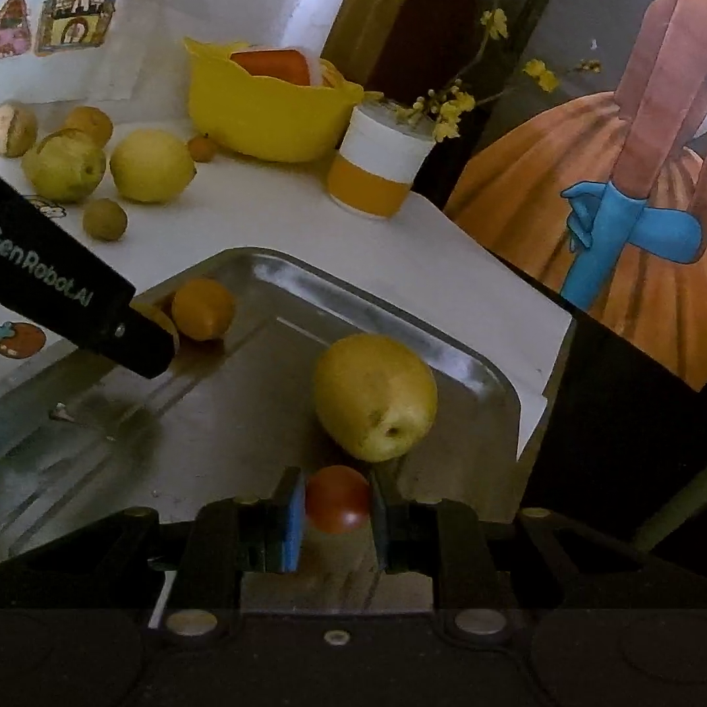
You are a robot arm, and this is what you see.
Q1. If the small orange at column 201, row 308 were knocked directly away from the yellow pear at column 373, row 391, would it slide toward the left or right edge of the picture?
A) right
B) left
A1. B

Q2. Which direction, left or right in the image, do you nudge the small orange at column 201, row 308 to move it nearer the yellow pear?
A) left
B) right
A2. B

Q3. If the small round yellow fruit at column 153, row 167 were pushed a little toward the right edge of the frame, would it get farther from the centre?
A) no
B) yes
A3. A

